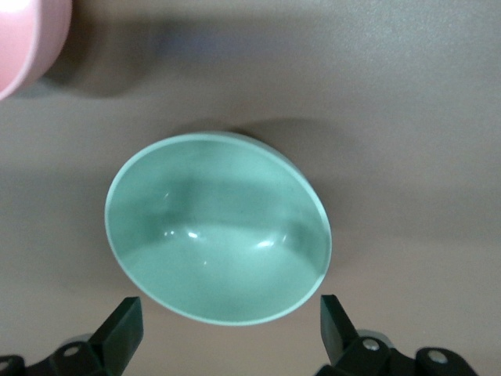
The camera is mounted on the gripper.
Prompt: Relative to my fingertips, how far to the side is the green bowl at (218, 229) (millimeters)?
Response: Left by 16 millimeters

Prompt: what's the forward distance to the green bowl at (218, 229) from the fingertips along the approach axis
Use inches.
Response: 3.1 inches

